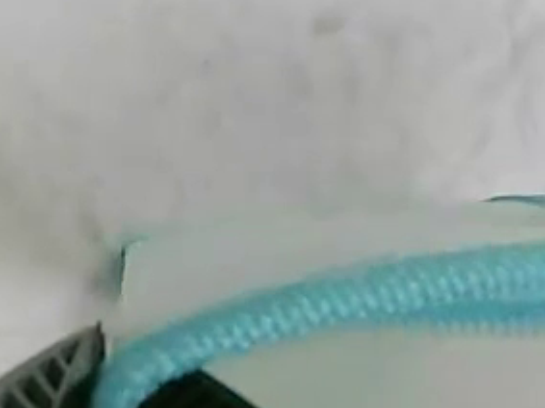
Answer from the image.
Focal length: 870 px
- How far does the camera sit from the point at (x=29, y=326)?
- 0.284 metres
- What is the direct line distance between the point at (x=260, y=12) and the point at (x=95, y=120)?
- 0.070 metres
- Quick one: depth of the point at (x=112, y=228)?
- 0.292 metres
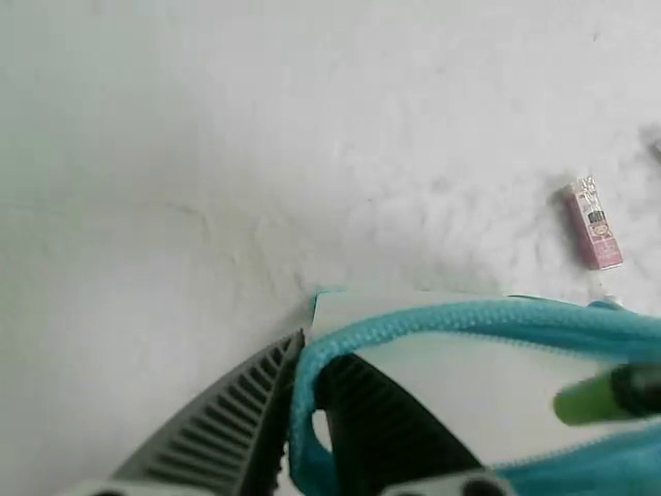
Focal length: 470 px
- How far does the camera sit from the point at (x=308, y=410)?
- 0.112 metres
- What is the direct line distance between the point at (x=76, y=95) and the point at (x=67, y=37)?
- 0.043 metres
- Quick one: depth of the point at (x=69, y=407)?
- 0.284 metres
